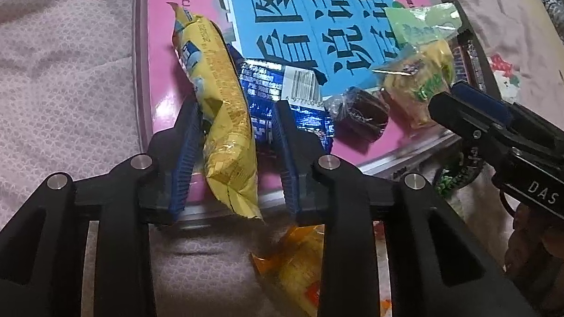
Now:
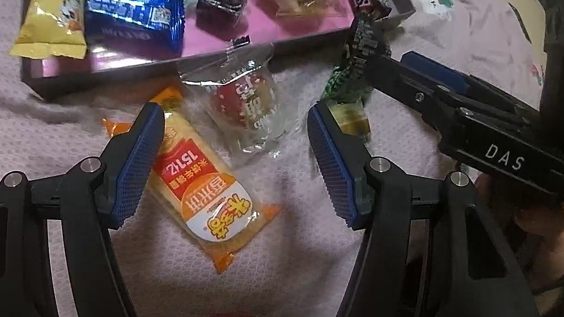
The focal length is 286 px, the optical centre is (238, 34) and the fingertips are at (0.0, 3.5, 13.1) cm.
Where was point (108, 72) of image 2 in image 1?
[268, 209]
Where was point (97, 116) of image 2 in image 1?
[241, 251]
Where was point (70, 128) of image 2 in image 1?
[206, 261]
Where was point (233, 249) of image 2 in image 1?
out of view
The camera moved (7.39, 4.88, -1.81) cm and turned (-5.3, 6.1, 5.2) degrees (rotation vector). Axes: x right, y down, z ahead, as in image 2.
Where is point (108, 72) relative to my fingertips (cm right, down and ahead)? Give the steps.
Match in image 1: (268, 209)
Lens distortion: too large to triangulate
Estimated depth ≈ 13.1 cm
Right of the camera ≈ -6.5 cm
Down from the camera ≈ 1.9 cm
Offset = (right, down, depth) - fingertips = (-6.5, 1.9, 13.1) - (0.0, 3.5, 13.1) = (-6.5, -1.6, 0.0) cm
Is that point where the fingertips would close? no
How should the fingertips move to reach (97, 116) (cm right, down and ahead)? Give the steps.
Match in image 1: (241, 251)
Lens distortion: too large to triangulate
Estimated depth ≈ 13.7 cm
Right of the camera ≈ -7.7 cm
Down from the camera ≈ 4.4 cm
Offset = (right, down, depth) - fingertips = (-7.7, 4.4, 13.7) - (0.0, 3.5, 13.1) = (-7.7, 0.9, 0.6) cm
Is that point where the fingertips would close? no
